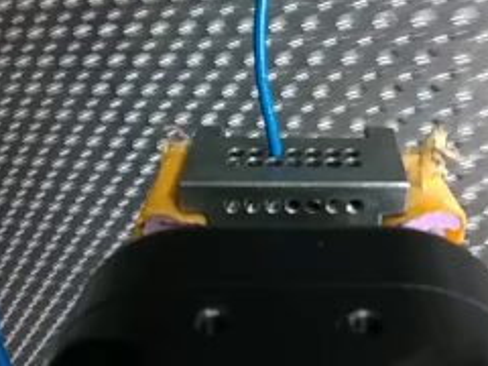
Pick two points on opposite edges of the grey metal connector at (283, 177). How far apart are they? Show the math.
Real size: about 4.3 cm
Opposite edges: (177, 177), (405, 177)
Size in the image = 405 - 177 = 228 px
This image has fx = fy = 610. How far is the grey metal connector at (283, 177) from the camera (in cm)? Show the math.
Distance from the camera = focal length * real size / size in the image = 610 * 4.3 / 228 = 11.5 cm
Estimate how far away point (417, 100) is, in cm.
32.9
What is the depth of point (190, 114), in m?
0.39
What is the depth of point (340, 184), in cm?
11.2
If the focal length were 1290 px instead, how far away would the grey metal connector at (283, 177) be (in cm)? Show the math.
Distance from the camera = focal length * real size / size in the image = 1290 * 4.3 / 228 = 24.3 cm
